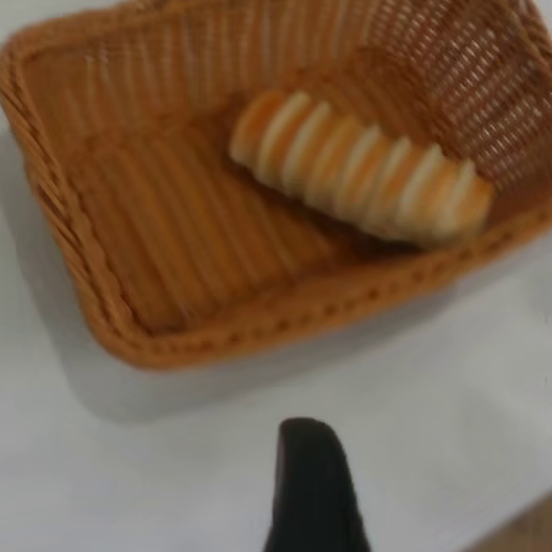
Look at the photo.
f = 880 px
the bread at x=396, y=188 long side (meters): 0.14
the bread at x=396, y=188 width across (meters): 0.05
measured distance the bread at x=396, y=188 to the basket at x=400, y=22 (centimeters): 14
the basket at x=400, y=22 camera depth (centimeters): 55
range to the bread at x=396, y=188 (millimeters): 468
